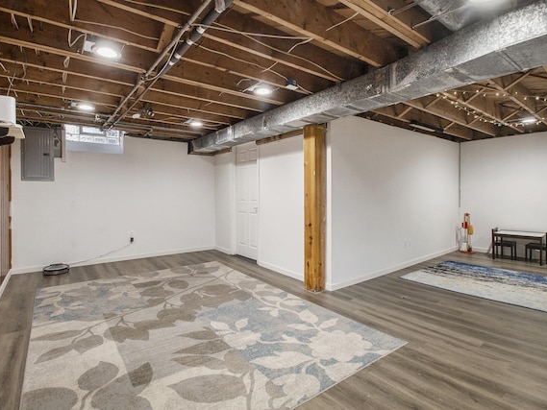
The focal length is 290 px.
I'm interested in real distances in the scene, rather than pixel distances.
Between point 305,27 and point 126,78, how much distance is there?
6.94 ft

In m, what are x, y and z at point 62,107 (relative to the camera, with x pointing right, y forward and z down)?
(-2.96, 4.05, -1.38)

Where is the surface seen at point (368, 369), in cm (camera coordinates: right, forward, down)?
(73, 229, 126)

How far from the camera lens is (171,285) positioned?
4259mm

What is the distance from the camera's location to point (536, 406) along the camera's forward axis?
1.92 m

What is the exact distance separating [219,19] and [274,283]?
11.1ft

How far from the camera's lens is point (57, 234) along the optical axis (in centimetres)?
522

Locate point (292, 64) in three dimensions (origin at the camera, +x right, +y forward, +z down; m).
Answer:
(0.18, 2.74, -1.30)

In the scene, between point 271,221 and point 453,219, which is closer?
point 271,221

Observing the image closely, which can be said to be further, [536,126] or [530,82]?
[536,126]

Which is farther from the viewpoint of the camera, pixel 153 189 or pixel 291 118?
pixel 153 189

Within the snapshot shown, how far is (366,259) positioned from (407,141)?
2.31 meters

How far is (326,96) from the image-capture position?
338 cm

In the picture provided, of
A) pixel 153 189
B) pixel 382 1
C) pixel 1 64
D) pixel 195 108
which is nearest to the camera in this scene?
pixel 382 1

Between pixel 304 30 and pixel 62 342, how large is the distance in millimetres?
3350

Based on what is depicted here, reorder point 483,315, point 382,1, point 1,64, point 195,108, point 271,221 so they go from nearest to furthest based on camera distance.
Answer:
point 382,1 < point 1,64 < point 483,315 < point 195,108 < point 271,221

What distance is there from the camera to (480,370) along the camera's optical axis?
2298 millimetres

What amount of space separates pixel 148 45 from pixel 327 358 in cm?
299

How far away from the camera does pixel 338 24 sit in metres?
2.28

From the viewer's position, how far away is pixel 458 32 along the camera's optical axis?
2251 millimetres

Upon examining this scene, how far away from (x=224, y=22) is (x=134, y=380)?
2748 millimetres

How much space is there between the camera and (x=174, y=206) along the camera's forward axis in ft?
21.5

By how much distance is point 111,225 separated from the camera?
5.77m
